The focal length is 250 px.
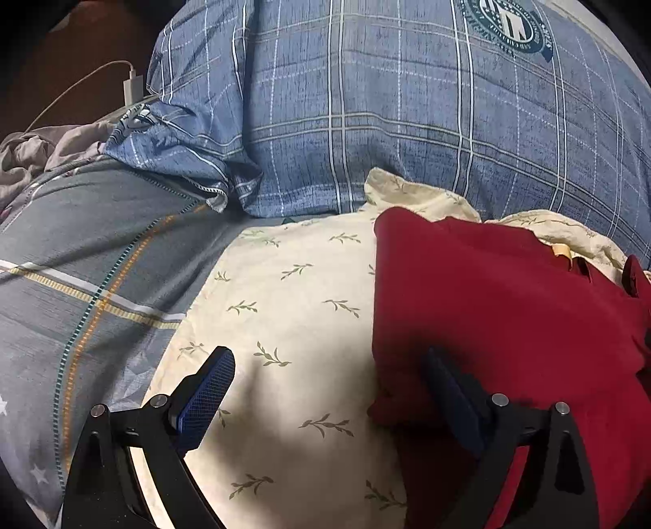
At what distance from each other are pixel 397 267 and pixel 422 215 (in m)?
0.134

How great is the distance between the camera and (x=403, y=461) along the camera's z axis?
0.096 m

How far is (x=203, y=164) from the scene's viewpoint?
0.783ft

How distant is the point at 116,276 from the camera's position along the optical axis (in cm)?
15.9

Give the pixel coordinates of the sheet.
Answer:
(285, 309)

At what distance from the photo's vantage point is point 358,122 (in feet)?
0.768

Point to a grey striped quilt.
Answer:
(81,261)

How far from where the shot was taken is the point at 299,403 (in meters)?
0.123

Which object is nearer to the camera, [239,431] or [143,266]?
[239,431]

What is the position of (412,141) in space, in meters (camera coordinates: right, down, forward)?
(0.093, -0.150, 0.237)

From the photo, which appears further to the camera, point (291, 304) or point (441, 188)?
point (441, 188)

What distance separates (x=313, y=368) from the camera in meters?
0.137

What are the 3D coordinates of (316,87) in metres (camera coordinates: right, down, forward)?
(-0.014, -0.223, 0.233)

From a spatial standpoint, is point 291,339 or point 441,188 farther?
point 441,188

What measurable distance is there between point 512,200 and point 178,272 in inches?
15.31

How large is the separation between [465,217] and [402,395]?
0.230 meters

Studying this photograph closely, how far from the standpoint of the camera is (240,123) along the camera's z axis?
23.6 centimetres

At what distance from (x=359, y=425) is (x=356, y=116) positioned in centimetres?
27.9

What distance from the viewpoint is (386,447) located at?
104mm
